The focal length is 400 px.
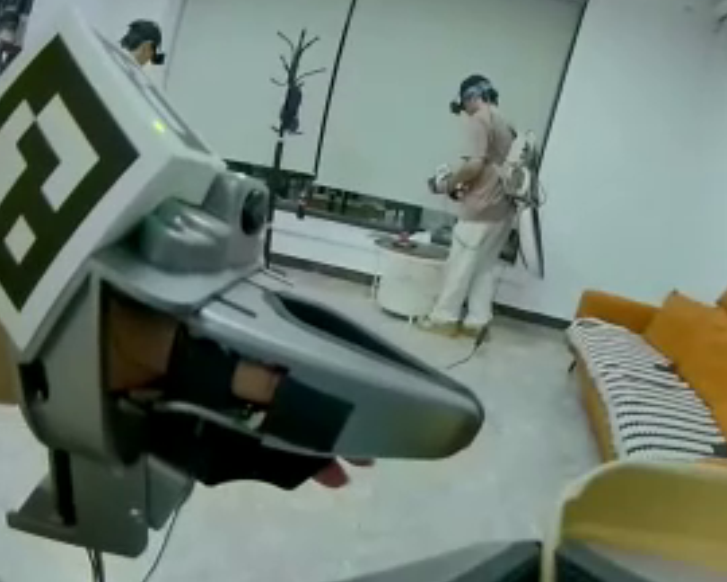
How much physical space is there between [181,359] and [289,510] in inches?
45.76

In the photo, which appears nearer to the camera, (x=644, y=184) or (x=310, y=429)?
(x=310, y=429)

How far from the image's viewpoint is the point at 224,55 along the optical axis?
3454mm

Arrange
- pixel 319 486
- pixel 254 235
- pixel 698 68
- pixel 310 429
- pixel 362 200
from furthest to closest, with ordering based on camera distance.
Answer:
pixel 362 200 → pixel 698 68 → pixel 319 486 → pixel 254 235 → pixel 310 429

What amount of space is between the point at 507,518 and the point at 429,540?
0.264 metres

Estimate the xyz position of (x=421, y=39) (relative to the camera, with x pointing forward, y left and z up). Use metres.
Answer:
(2.874, -0.297, 1.871)

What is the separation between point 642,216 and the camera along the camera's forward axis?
7.608 feet

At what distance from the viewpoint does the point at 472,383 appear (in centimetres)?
190.3

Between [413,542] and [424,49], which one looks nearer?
[413,542]

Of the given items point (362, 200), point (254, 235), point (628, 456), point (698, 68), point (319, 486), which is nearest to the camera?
point (254, 235)

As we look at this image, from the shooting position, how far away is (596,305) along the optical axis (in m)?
1.904

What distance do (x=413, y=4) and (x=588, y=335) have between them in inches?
108.15

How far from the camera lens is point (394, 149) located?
10.166 feet

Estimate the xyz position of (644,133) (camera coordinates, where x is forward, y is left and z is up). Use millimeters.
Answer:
(2235, -1787, 1157)

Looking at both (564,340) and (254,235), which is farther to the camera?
(564,340)

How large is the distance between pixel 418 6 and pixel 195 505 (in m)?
3.286

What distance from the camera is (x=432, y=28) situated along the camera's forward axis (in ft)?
9.283

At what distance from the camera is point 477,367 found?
208.2 centimetres

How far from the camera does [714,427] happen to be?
93.0cm

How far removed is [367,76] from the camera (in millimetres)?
3076

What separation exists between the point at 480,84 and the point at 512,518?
2081 mm

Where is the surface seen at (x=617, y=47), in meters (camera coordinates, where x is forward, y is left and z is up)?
(2.229, -1.558, 1.766)

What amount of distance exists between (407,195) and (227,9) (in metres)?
2.302
